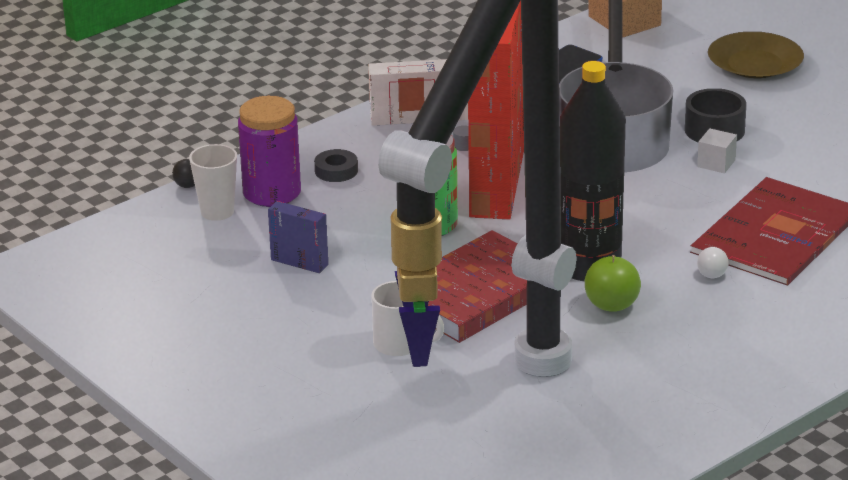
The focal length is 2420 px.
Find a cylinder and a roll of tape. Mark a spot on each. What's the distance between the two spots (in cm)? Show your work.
Cylinder: at (461, 138), depth ~ 361.9 cm
Roll of tape: at (715, 113), depth ~ 369.6 cm
Difference in the image plane ~ 39.1 cm
Depth difference = 369.6 - 361.9 = 7.7 cm
Total distance = sqrt(difference in the image plane**2 + depth difference**2) = sqrt(39.1**2 + 7.7**2) = 39.9 cm
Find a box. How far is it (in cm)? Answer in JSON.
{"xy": [497, 129], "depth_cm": 338.7}
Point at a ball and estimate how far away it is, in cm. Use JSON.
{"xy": [712, 262], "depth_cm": 329.9}
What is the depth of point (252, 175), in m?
3.479
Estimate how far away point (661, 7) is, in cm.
394.4
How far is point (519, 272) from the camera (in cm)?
307.7
